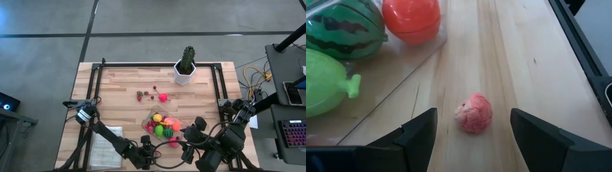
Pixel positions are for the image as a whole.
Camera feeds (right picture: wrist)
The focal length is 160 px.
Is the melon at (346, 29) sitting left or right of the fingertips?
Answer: My answer: left.
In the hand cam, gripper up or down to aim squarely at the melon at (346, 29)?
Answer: Up in the wrist-cam view.
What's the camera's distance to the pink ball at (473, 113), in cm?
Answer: It's roughly 11.0cm from the lens.
